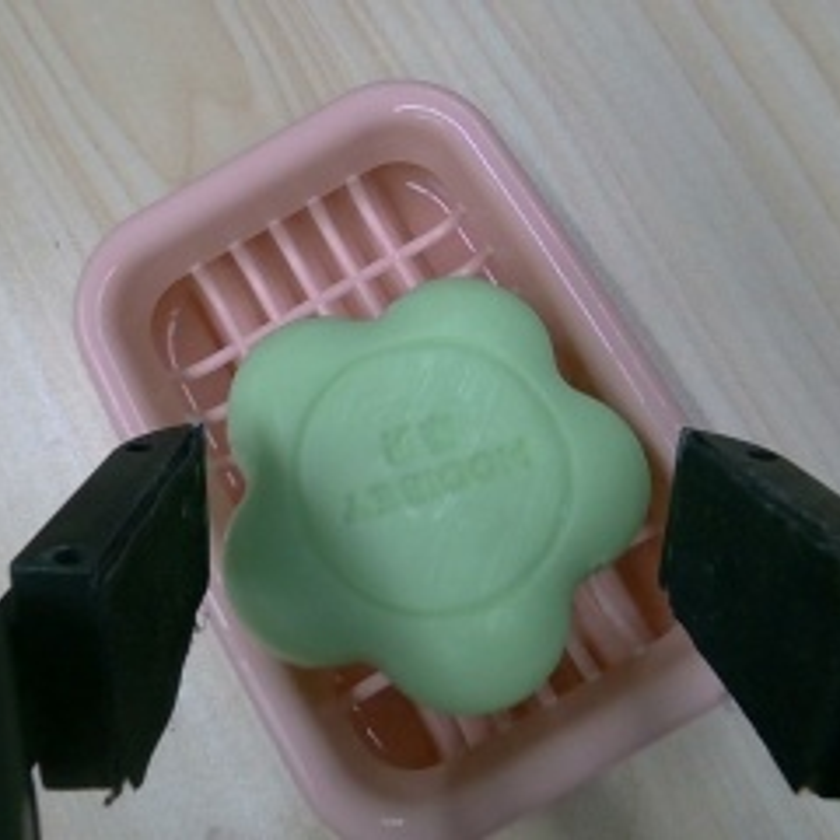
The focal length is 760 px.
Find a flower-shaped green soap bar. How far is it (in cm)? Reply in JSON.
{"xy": [449, 477], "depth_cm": 10.5}
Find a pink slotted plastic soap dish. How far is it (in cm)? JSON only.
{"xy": [376, 201], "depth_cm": 14.0}
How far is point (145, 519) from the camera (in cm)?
7.6
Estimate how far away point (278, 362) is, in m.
0.112
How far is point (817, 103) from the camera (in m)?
0.162
